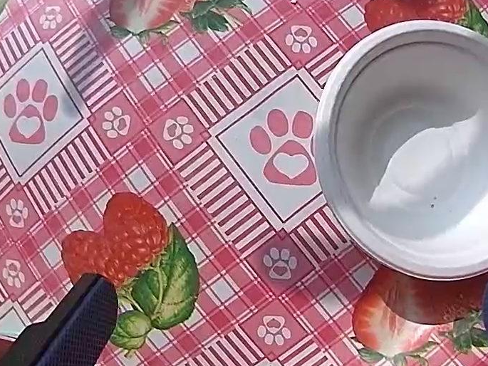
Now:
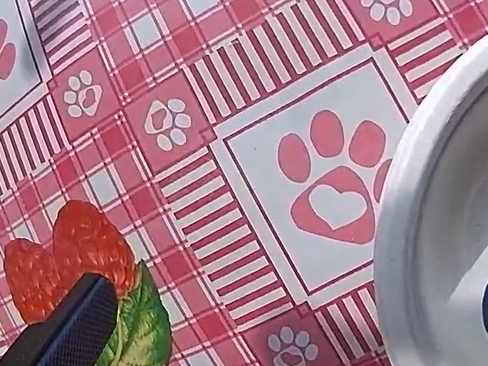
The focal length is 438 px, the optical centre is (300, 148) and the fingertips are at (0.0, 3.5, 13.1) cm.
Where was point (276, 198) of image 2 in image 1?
[253, 166]
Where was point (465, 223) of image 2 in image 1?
[370, 160]
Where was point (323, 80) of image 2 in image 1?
[270, 92]
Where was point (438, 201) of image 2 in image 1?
[347, 143]
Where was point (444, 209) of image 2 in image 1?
[353, 149]
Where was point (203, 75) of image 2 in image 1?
[196, 100]
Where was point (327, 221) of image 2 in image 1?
[286, 174]
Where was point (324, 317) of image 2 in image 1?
[296, 236]
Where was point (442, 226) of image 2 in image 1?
[353, 158]
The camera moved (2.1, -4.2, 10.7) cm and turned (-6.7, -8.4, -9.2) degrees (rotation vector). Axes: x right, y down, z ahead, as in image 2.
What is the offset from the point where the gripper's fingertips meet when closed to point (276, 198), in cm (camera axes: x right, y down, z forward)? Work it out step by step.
Match in image 1: (253, 166)
Lens distortion: small
Corrected for the turn = (253, 166) rotated by (6.7, 8.4, 9.2) degrees = (319, 112)
Parallax in y = 112 − 198 = -86 px
Pixels from centre = 112 − 148 = -36 px
Depth = (focal length × move down − pixels from centre × move ahead) / parallax = (438 × (-4.2) − (-36) × 10.7) / (-86) = (-1839.6 − (-385.2)) / (-86) = -1454.4 / (-86) = 16.9 cm
Right of the camera = (x − centre x) × depth / focal length = (276 − 300) × 16.9 / 438 = -0.9 cm
Down from the camera = (y − centre y) × depth / focal length = (198 − 148) × 16.9 / 438 = 1.9 cm
Offset = (right, down, depth) − fingertips = (-0.9, 1.9, 16.9) − (0.0, 3.5, 13.1) = (-0.9, -1.6, 3.8) cm
If I closed now, would that point be between the fingertips? no
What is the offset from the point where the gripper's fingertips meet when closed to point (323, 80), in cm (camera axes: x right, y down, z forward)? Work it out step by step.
Match in image 1: (270, 92)
Lens distortion: small
Corrected for the turn = (270, 92) rotated by (6.7, 8.4, 9.2) degrees = (348, 40)
Parallax in y = 40 − 80 = -40 px
Pixels from centre = 40 − 148 = -108 px
Depth = (focal length × move down − pixels from centre × move ahead) / parallax = (438 × (-4.2) − (-108) × 10.7) / (-40) = (-1839.6 − (-1155.6)) / (-40) = -684 / (-40) = 17.1 cm
Right of the camera = (x − centre x) × depth / focal length = (323 − 300) × 17.1 / 438 = 0.9 cm
Down from the camera = (y − centre y) × depth / focal length = (80 − 148) × 17.1 / 438 = -2.7 cm
Offset = (right, down, depth) − fingertips = (0.9, -2.7, 17.1) − (0.0, 3.5, 13.1) = (0.9, -6.2, 4.0) cm
If I closed now, would that point be between the fingertips? no
